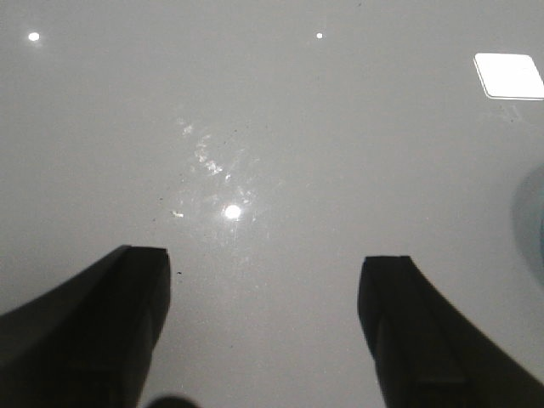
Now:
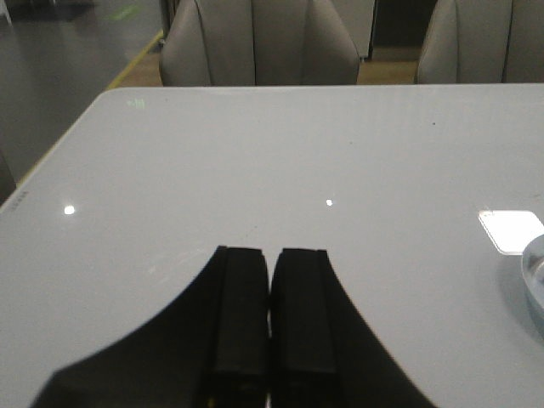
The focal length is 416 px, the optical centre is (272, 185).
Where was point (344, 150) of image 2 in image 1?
[350, 18]
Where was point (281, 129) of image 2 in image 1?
out of view
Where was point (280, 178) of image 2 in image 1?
[269, 59]
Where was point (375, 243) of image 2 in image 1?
[379, 158]
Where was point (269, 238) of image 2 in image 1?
[254, 148]
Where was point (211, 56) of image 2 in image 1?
out of view
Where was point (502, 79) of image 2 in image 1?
out of view
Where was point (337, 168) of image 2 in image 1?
[339, 46]
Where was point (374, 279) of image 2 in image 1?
[374, 207]
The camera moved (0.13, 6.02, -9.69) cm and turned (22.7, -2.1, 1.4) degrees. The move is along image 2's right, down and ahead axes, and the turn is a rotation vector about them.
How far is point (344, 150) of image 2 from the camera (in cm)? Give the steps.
Match in image 1: (350, 18)
Lens distortion: small
Corrected for the turn = (350, 18) rotated by (-22.7, 2.1, -1.4) degrees = (358, 189)
Shift in y = 189 - 150 = 39 px
Pixels from centre = 189 - 185 = 4 px
Depth = (focal length * move down - pixels from centre * move ahead) / shift = (416 * 6.02 - 4 * (-9.69)) / 39 = (2504.32 - (-38.76)) / 39 = 2543.08 / 39 = 65.2 cm
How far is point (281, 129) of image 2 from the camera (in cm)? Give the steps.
Match in image 1: out of view, so can't triangulate
Depth by eye ~ 70.7 cm
